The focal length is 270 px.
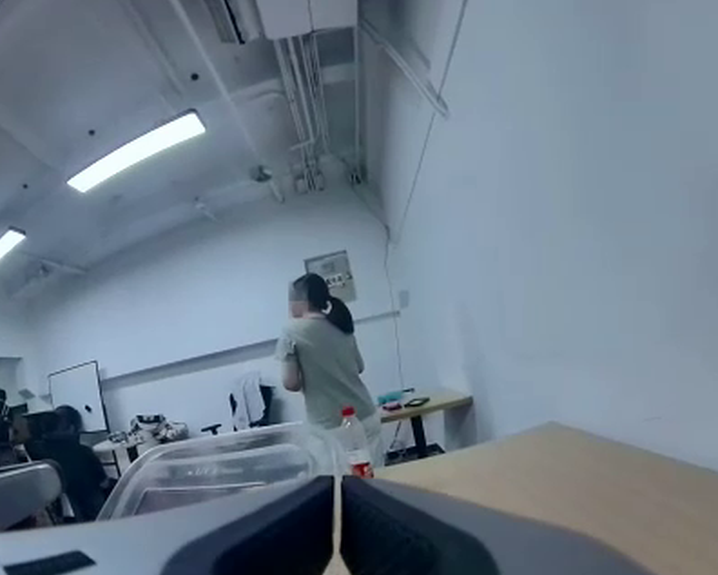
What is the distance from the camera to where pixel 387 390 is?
8.553 ft

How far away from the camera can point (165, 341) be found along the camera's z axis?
2.661m

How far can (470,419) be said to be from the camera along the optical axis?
1525 mm

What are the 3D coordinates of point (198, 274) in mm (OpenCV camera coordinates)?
(-1813, -194, 2840)

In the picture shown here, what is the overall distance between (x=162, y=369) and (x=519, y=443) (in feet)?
11.251

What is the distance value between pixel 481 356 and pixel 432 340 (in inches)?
31.14

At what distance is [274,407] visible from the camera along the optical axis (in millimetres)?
2615

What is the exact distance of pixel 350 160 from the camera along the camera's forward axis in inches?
111.58

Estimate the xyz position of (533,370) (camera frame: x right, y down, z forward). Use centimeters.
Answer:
(65.4, 28.5, 89.5)

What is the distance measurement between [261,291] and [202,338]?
34.03 inches

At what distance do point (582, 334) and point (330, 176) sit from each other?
2.919 meters

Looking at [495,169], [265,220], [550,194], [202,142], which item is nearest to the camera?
[550,194]

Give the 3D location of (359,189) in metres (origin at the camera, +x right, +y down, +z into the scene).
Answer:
(0.018, -1.121, 3.121)

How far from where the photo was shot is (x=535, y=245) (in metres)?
0.821

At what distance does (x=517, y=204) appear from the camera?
0.873 m

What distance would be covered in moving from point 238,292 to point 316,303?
1856mm

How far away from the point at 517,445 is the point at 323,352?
0.855 m

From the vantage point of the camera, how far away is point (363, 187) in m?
3.126

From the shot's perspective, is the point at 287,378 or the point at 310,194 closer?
the point at 287,378

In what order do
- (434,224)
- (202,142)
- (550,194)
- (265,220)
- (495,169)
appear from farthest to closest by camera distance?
(265,220) → (202,142) → (434,224) → (495,169) → (550,194)

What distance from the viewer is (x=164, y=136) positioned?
1.579 meters

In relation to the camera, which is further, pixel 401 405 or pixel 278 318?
pixel 278 318

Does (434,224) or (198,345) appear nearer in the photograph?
(434,224)
